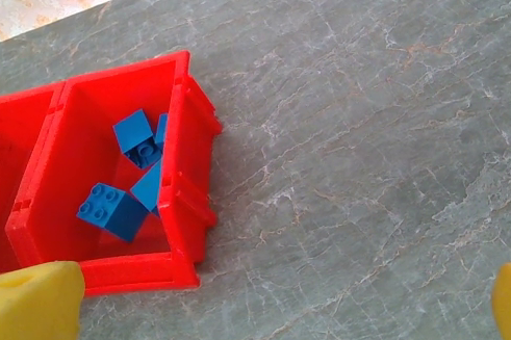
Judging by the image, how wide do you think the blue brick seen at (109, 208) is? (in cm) Approx. 3.1 centimeters
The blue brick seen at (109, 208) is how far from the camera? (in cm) Approx. 32.0 centimeters
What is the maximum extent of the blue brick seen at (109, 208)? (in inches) Approx. 1.9 inches
